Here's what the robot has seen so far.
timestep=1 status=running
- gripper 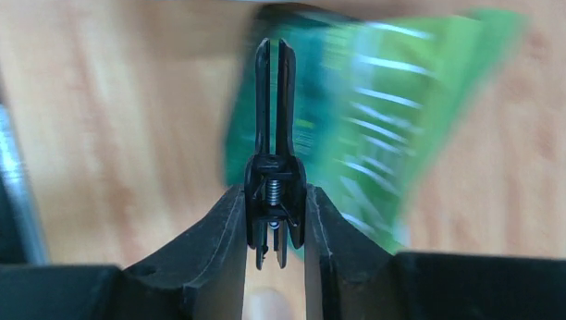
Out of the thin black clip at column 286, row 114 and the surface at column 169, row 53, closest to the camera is the thin black clip at column 286, row 114.
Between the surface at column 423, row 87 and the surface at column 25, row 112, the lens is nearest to the surface at column 423, row 87.
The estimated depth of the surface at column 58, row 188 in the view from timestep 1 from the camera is 0.331 metres.
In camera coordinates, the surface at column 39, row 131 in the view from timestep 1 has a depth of 0.320 metres.
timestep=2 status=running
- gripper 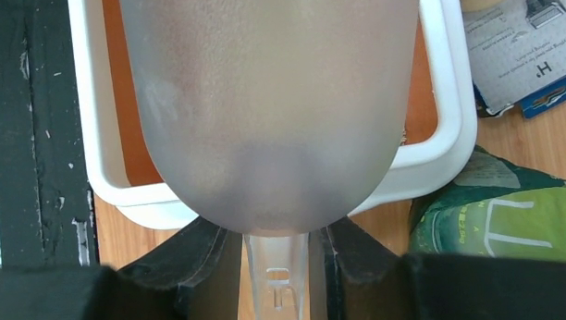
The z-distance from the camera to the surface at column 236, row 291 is 0.118 metres.
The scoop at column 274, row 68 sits 0.076 metres from the camera.
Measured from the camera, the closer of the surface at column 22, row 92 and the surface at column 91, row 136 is the surface at column 91, row 136.
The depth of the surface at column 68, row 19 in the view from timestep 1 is 0.313 metres.
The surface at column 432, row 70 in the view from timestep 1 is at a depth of 0.189 metres.
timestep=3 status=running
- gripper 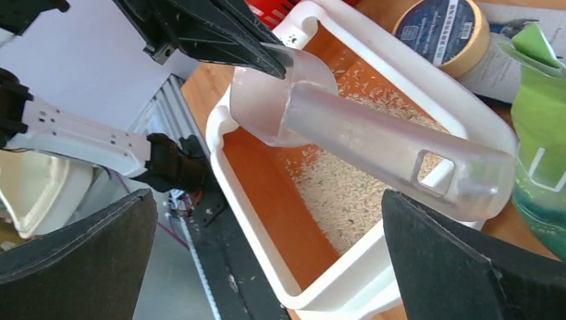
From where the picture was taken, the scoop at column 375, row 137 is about 0.183 metres away.
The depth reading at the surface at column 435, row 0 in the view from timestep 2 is 0.225 metres.
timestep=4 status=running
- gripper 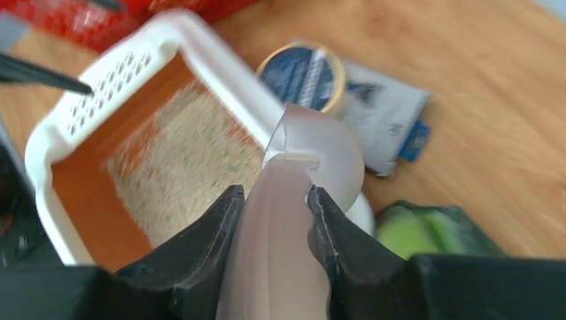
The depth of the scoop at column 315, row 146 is 0.171 metres.
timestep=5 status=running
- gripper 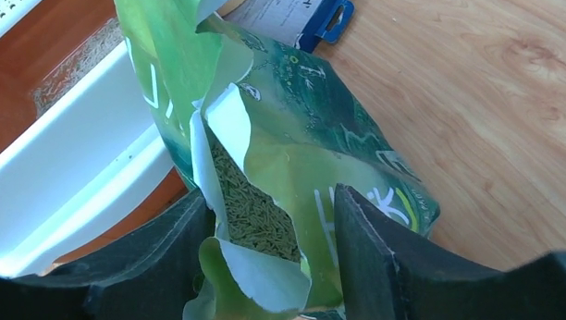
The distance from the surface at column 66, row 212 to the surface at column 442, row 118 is 0.311 metres.
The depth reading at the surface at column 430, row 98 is 0.350 metres.
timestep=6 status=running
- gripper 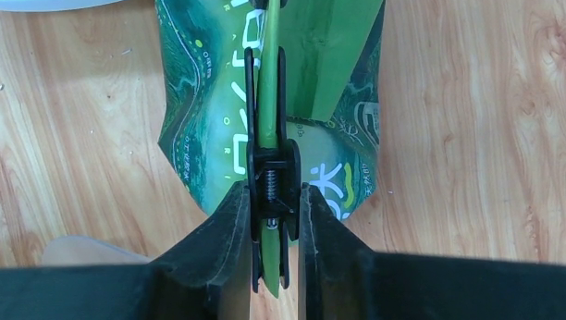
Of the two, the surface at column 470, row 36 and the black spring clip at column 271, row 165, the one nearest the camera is the black spring clip at column 271, row 165.
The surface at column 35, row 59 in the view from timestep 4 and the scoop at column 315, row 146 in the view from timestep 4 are 0.688 metres apart.
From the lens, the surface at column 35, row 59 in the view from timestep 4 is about 0.669 metres away.
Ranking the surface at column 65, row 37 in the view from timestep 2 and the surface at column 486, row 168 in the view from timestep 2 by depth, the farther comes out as the surface at column 65, row 37 in the view from timestep 2.
